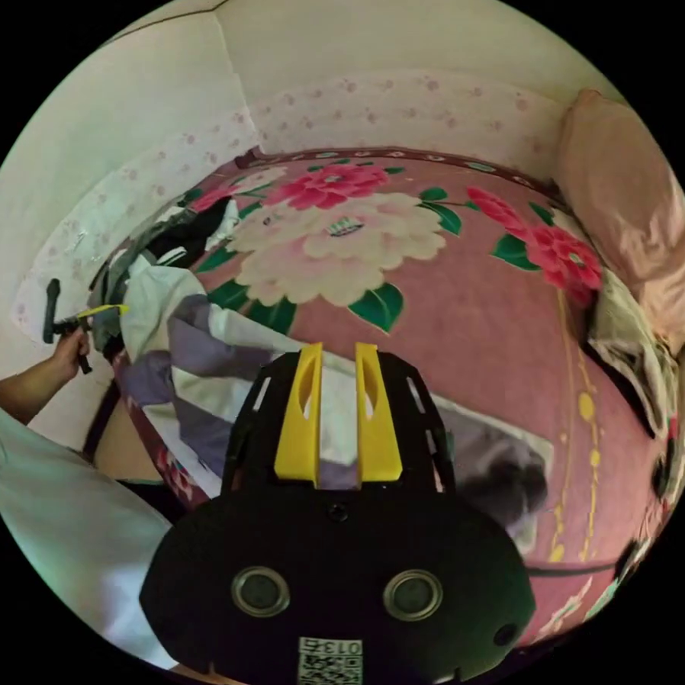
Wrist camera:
Find the distance between the surface at (x=366, y=252) and the camera.
Answer:
About 585 millimeters
How far does the surface at (x=246, y=204) lie from the point of view of this shot?
Answer:
About 996 millimeters
If you measured straight from the surface at (x=183, y=206) to the surface at (x=246, y=204) with a ruler, what would you get?
Answer:
About 1120 millimeters
How far does the camera sit from the surface at (x=488, y=232)?
Answer:
About 606 millimeters
Where along the depth axis is the surface at (x=319, y=316), counting from the camera?
Answer:
About 476 millimeters
Check whether the surface at (x=498, y=346) lies at a greater depth than the surface at (x=183, y=206). Answer yes or no.
Answer:
No
Find the real distance, not the image one, between the surface at (x=498, y=346) and the surface at (x=488, y=232).
Answer:
About 500 millimeters
